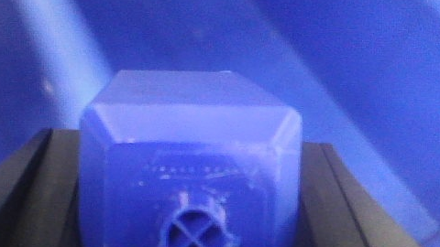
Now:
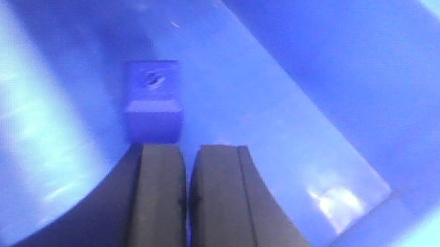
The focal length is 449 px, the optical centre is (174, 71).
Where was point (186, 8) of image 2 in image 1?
[245, 40]
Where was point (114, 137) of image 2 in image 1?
hidden
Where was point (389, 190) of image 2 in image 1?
[437, 227]
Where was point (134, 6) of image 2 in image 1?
[197, 35]
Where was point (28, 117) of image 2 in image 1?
hidden
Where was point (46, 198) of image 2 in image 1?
hidden
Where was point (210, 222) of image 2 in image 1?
moved
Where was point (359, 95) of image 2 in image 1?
[410, 130]
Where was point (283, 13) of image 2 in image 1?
[339, 48]
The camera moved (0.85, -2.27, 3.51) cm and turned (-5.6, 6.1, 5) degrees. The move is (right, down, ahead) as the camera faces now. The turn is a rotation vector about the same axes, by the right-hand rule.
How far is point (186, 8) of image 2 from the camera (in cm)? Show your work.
Match in image 1: (245, 40)
Lens distortion: small
Corrected for the turn = (245, 40) rotated by (5.6, -6.1, -5) degrees = (192, -8)
Disparity in y = -8 − 8 = -16 px
Pixels from centre = -8 − 71 = -79 px
Depth = (focal length × move down − pixels from centre × move ahead) / disparity = (449 × (-2.27) − (-79) × 3.51) / (-16) = (-1019.23 − (-277.29)) / (-16) = -741.94 / (-16) = 46.4 cm
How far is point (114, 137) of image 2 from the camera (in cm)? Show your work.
Match in image 1: hidden, so can't triangulate
Depth by eye ≈ 39.4 cm
